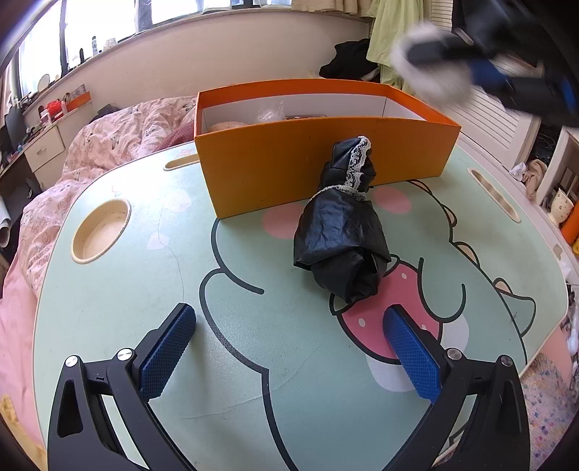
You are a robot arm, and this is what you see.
Estimate the real-world distance between pixel (337, 312) and pixel (459, 221).
=> 6.0 inches
farther from camera: pixel (253, 384) than pixel (138, 105)?
=> no
From where this photo was taken, how far away is pixel (423, 232)?
=> 6.0 inches
What's the distance from my viewpoint to pixel (337, 312)?
=> 4.6 inches
which is deeper pixel (459, 221) or pixel (276, 311)
=> pixel (459, 221)
